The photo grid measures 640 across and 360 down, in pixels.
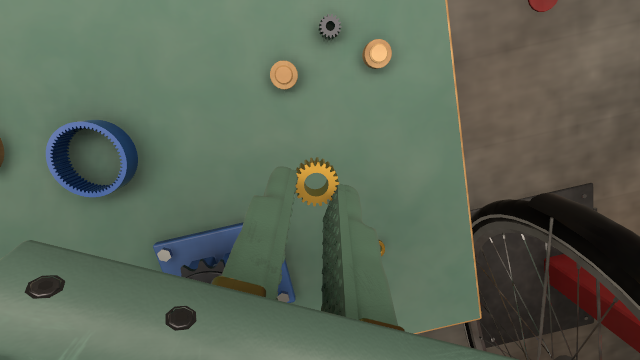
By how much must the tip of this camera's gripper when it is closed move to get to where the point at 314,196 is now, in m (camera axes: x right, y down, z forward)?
(0.002, 0.000, -0.006)

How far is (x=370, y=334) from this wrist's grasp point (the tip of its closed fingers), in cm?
9.2

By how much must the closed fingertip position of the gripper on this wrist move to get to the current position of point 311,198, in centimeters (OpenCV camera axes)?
(0.0, 0.1, -0.6)

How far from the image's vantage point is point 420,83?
26.3 cm

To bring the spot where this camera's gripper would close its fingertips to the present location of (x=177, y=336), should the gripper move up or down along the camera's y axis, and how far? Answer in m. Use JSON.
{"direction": "down", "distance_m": 0.017}

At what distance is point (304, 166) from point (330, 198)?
0.02m

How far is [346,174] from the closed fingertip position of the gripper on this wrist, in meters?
0.13

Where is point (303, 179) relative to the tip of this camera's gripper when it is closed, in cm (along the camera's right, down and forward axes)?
(-0.3, -0.7, -0.9)

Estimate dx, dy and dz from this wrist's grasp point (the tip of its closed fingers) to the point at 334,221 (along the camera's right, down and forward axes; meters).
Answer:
(0.009, 0.009, -0.022)

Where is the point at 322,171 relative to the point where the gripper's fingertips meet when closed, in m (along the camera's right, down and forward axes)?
(0.005, -0.010, -0.009)

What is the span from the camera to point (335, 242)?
0.380 ft

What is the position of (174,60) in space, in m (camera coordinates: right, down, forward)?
(-0.106, -0.087, 0.248)

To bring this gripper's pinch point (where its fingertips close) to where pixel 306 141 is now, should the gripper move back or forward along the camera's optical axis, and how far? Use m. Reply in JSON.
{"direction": "forward", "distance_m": 0.116}

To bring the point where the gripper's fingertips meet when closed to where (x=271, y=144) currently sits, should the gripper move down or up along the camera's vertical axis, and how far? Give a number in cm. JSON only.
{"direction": "up", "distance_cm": 3.5}

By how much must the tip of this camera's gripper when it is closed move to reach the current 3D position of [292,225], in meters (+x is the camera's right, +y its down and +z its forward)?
(-0.019, 0.031, 0.133)

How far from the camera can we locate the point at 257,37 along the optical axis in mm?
247

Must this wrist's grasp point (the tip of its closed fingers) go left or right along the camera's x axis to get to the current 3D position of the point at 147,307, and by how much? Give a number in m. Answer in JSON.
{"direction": "left", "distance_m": 0.024}

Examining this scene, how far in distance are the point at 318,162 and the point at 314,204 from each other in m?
0.02

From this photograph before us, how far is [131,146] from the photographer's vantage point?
256mm

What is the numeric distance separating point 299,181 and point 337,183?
0.64 inches
